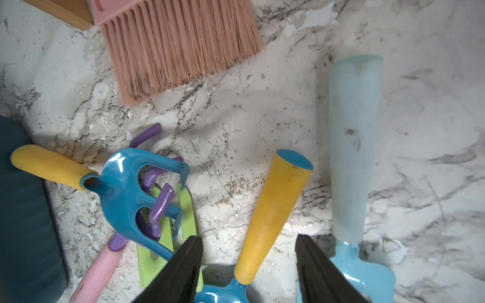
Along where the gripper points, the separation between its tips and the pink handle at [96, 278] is 3.6 cm.
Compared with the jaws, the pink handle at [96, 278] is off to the left.
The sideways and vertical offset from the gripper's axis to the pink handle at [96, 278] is 15.0 cm left and 9.7 cm down.
